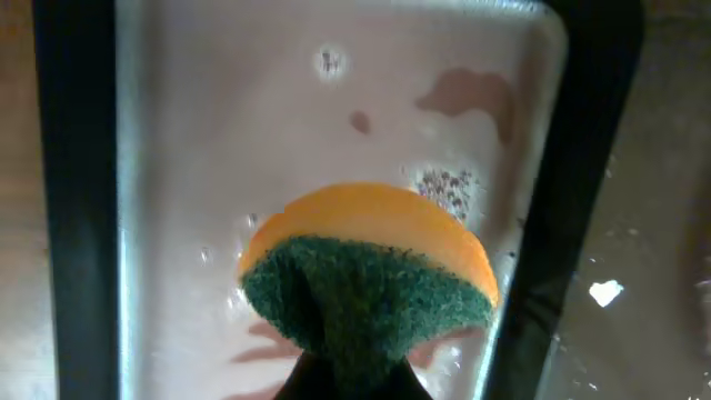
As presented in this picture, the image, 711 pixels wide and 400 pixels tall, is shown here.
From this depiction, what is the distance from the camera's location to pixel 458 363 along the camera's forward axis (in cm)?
18.1

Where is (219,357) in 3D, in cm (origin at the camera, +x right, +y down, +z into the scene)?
(-6.7, 7.6, 17.4)

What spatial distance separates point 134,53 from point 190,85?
2.4cm

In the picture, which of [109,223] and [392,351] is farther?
[109,223]

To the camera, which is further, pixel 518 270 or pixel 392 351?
pixel 518 270

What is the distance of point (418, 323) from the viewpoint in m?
0.072

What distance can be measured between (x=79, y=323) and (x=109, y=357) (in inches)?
0.92

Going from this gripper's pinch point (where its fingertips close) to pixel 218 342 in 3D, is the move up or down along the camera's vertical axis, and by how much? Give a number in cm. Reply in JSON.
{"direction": "down", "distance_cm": 3.4}

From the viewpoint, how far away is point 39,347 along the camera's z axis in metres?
0.174

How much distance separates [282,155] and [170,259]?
70mm

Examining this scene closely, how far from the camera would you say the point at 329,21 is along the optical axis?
0.145 metres

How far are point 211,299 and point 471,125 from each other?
0.142m

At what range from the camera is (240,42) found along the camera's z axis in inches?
5.69

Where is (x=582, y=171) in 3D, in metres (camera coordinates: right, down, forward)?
(0.102, -0.013, 0.162)

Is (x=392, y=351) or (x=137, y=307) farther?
(x=137, y=307)

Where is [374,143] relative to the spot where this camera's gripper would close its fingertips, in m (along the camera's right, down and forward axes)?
(0.009, -0.058, 0.060)

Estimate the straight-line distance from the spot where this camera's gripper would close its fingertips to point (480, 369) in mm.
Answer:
119

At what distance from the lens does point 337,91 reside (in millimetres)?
151

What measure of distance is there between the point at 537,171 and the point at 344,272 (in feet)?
0.417

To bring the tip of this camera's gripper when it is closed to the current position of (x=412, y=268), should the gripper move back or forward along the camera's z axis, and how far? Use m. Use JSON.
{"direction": "back", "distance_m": 0.025}

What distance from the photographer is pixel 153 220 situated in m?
0.157

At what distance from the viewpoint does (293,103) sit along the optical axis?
15.1 cm

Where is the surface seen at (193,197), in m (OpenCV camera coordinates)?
(-0.071, -0.002, 0.157)

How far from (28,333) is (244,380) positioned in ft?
0.349

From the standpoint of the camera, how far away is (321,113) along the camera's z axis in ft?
0.499
